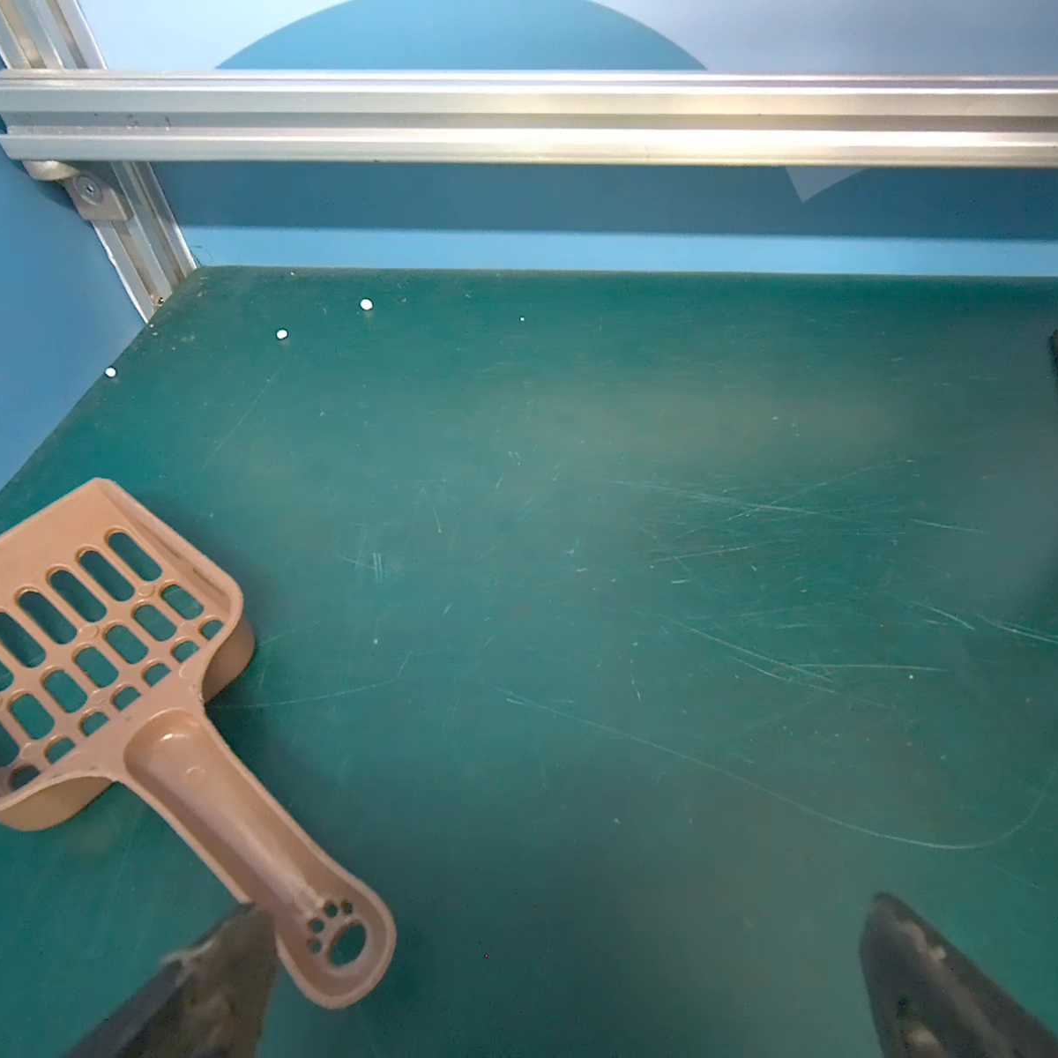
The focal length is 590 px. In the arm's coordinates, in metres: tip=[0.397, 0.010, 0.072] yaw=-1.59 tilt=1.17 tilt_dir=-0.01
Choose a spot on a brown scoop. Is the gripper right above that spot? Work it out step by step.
Brown scoop: pixel (48, 658)
Going straight down, the gripper lands at: (566, 975)
Error right in the picture ≈ -0.173 m
Error up in the picture ≈ 0.083 m
Picture right, in the arm's axes = (cos(yaw), sin(yaw)) = (cos(-1.59), sin(-1.59)) = (-0.019, -1.000)
Picture up, in the arm's axes = (-sin(yaw), cos(yaw)) = (1.000, -0.019)
Move = error right × picture right + error up × picture up = -0.173 × (-0.019, -1.000) + 0.083 × (1.000, -0.019) = (0.086, 0.171) m
Goal = tip + move = (0.397, 0.010) + (0.086, 0.171) = (0.483, 0.181) m
Distance to move = √(0.086² + 0.171²) = 0.191 m
Lined up (within 0.02 m)? 0.191 ≥ 0.02, so no
